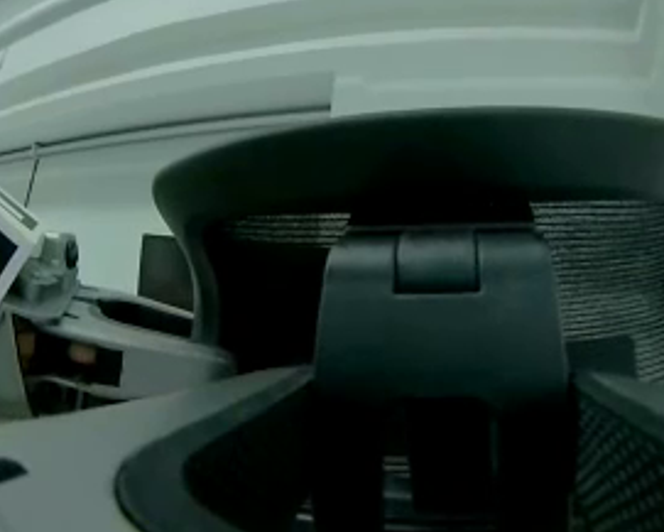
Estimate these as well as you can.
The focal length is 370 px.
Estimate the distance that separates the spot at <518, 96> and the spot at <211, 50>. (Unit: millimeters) 1054 mm.
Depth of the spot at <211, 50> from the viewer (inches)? 47.0 in.
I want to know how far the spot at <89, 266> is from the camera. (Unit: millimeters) 1473 mm.
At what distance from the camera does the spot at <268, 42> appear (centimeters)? 112.7 cm.
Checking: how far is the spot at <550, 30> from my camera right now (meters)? 0.832 m.
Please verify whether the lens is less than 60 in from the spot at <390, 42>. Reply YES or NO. YES.
